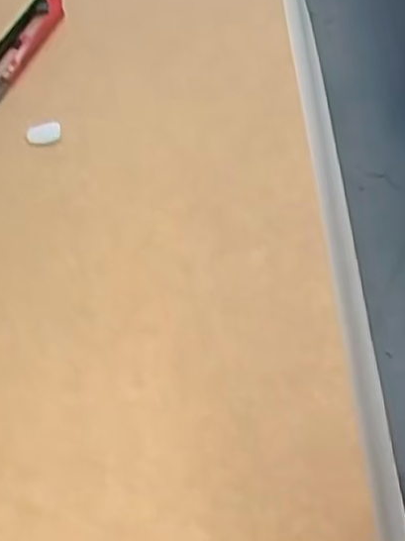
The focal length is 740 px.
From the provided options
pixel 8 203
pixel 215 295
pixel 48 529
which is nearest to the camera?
pixel 48 529

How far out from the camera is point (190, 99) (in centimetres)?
39.3

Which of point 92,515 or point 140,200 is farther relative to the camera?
point 140,200

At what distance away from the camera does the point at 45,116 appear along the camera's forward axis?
1.314ft

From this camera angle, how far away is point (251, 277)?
333mm

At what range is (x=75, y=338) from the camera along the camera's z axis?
323 millimetres

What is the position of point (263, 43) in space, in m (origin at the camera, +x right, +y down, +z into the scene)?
(0.034, -0.123, 0.427)

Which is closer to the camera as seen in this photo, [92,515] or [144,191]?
[92,515]

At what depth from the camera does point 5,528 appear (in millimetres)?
274

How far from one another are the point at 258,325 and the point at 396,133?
4.429 ft

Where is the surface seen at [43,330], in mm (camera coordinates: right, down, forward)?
(-70, 26, 325)

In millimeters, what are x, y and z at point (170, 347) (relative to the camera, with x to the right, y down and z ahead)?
(-14, 33, 319)

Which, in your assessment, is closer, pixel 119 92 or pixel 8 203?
pixel 8 203

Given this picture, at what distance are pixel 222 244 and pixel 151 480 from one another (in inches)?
4.45

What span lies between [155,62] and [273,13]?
0.07 meters

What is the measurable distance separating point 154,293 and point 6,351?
69mm

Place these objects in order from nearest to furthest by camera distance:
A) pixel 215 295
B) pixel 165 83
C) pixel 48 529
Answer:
pixel 48 529 → pixel 215 295 → pixel 165 83

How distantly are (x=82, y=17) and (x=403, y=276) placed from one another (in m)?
1.02

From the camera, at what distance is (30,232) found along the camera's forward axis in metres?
0.35

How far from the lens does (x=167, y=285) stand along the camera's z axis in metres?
0.33

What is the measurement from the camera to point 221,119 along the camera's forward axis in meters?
0.39

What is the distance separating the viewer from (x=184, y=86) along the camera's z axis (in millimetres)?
399

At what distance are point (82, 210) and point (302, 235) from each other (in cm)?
10.4
